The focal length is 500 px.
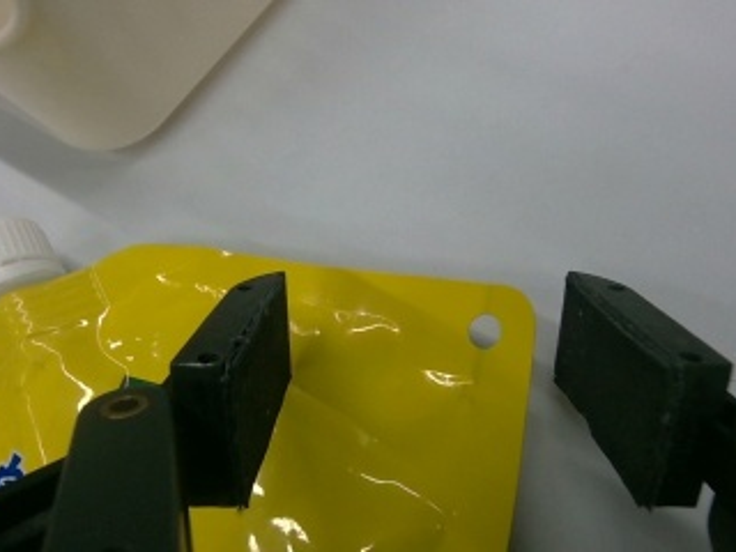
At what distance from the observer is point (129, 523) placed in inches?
1.87

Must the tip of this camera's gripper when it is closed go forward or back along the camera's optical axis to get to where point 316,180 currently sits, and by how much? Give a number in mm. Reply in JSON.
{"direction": "forward", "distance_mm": 33}

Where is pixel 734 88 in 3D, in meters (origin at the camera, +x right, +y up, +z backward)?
(0.101, 0.051, -0.133)

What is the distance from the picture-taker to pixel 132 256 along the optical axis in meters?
0.133

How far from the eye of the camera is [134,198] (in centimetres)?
15.5

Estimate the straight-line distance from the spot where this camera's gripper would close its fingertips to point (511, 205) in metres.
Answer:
0.040

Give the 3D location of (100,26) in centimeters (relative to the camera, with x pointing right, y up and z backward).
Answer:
(-6.6, 6.2, -12.5)

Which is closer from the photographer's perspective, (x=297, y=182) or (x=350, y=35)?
(x=297, y=182)

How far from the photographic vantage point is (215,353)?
0.068 m

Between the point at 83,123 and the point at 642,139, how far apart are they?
0.502 feet

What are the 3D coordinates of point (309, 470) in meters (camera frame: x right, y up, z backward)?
(-0.011, -0.038, -0.098)

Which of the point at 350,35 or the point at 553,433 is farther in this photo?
the point at 350,35

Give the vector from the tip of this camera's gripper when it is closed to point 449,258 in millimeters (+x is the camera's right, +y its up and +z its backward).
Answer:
(9, 11, -16)

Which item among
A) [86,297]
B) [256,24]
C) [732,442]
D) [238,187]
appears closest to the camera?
[732,442]

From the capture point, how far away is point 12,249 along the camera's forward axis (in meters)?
0.127

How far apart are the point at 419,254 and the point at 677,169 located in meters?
0.070

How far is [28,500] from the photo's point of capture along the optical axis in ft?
0.203

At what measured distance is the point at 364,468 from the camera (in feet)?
0.341

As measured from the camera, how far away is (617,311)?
7.6cm

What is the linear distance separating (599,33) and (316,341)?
5.05 inches

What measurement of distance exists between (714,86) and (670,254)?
55 mm

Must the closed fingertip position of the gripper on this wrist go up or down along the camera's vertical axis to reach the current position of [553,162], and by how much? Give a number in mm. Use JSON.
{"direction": "up", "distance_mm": 37}

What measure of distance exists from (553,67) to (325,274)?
98mm

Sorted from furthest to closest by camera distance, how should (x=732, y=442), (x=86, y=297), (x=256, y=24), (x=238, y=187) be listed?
(x=256, y=24) → (x=238, y=187) → (x=86, y=297) → (x=732, y=442)

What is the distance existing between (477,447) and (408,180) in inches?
2.87

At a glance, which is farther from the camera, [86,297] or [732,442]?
[86,297]

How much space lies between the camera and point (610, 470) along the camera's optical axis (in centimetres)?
10.2
